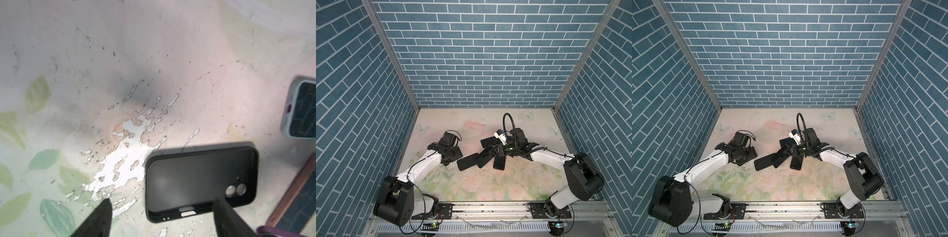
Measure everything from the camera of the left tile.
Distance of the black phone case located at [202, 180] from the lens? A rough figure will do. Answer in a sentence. The camera is separated from the black phone case located at [202, 180] by 18 cm.
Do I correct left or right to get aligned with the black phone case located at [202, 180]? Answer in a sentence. Relative to my fingers, the black phone case located at [202, 180] is on my right.
